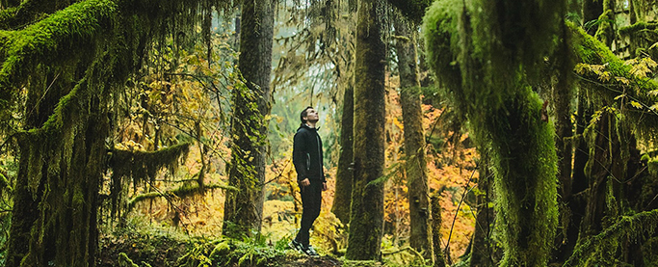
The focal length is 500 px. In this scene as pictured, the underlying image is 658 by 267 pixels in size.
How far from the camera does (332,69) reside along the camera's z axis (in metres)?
13.5

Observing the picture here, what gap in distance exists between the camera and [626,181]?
547cm

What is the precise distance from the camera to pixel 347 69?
1179 centimetres

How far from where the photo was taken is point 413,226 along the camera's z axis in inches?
422

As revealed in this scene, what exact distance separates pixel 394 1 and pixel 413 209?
629cm

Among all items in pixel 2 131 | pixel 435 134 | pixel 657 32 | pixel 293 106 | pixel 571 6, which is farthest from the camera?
pixel 293 106

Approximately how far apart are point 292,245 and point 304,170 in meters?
1.28

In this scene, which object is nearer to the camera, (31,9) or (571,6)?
(571,6)

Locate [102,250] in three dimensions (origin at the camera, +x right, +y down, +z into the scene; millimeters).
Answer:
(-3066, 1584, 6867)

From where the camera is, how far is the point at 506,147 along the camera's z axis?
2491 mm

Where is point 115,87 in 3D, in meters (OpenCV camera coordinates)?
(-1.94, -0.42, 4.64)

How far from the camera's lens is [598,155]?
5881mm

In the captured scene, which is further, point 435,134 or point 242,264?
point 435,134

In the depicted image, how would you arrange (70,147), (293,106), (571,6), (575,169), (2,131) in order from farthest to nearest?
1. (293,106)
2. (575,169)
3. (70,147)
4. (2,131)
5. (571,6)

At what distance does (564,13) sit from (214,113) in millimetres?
7088

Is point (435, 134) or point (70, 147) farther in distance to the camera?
point (435, 134)

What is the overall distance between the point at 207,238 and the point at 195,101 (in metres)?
2.67

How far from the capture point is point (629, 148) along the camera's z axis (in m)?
5.79

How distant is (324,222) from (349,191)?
7.31 ft

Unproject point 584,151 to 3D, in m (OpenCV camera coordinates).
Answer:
(3.02, 0.22, 5.84)

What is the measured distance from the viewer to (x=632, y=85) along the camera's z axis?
388 centimetres

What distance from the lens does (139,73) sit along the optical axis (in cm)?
525

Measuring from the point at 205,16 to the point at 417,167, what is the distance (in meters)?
3.66
